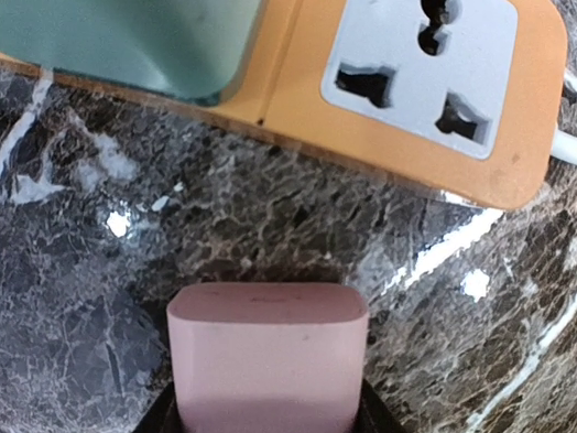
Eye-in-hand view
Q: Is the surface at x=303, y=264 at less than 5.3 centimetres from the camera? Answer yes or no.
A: No.
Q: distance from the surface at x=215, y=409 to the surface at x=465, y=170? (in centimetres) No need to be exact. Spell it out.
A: Seven centimetres.
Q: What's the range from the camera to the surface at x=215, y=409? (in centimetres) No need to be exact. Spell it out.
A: Seven centimetres.
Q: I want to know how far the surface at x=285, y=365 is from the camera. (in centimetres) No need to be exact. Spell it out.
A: Seven centimetres.
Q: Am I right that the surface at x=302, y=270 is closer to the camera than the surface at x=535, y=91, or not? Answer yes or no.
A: No.
